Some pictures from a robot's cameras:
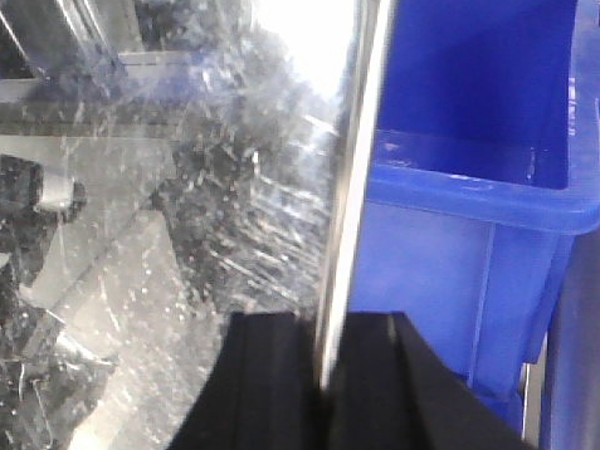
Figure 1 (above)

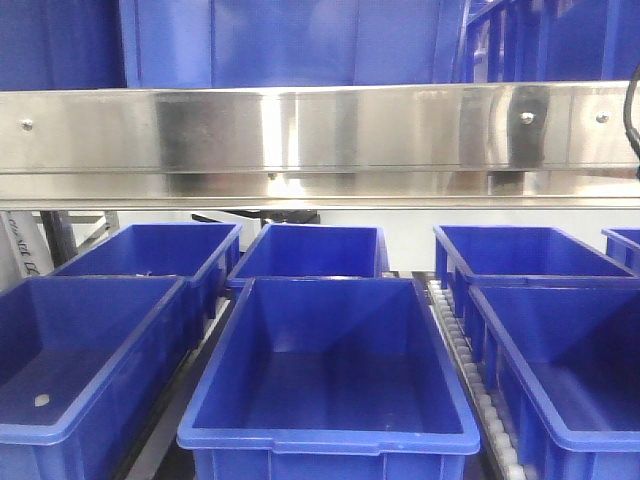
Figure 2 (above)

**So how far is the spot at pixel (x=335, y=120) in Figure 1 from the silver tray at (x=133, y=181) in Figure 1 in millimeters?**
64 mm

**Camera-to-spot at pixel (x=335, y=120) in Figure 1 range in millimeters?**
137 mm

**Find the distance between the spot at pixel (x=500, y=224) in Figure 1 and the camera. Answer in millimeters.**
324 mm

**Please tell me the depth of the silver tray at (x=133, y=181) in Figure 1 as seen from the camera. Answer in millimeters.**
170 mm

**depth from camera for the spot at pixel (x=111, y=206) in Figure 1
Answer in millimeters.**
178 mm

